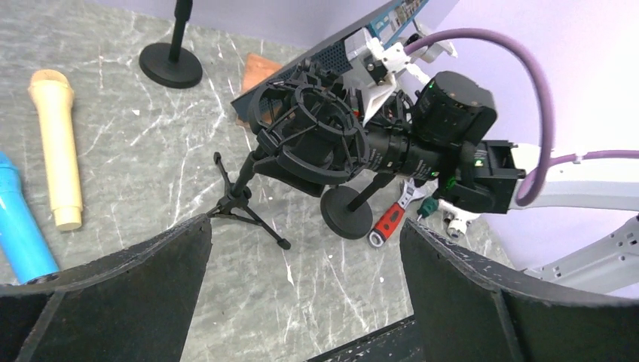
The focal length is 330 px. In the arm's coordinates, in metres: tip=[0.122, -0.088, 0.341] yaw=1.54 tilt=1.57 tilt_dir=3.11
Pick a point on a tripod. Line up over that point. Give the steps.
Tripod: pixel (238, 194)
Spot straight below the gripper: (180, 354)
Error right in the picture ≈ 0.013 m
Error up in the picture ≈ 0.184 m
Picture right, in the arm's axes = (cos(yaw), sin(yaw)) = (cos(1.54), sin(1.54)) = (0.031, 1.000)
Picture up, in the arm's axes = (-sin(yaw), cos(yaw)) = (-1.000, 0.031)
Move = error right · picture right + error up · picture up = 0.013 · (0.031, 1.000) + 0.184 · (-1.000, 0.031) = (-0.184, 0.019) m
Target = tip + move = (0.122, -0.088) + (-0.184, 0.019) = (-0.062, -0.069) m
Length of the move = √((-0.184)² + 0.019²) = 0.185 m
Lined up before the move (within 0.02 m)? 0.185 ≥ 0.02, so no
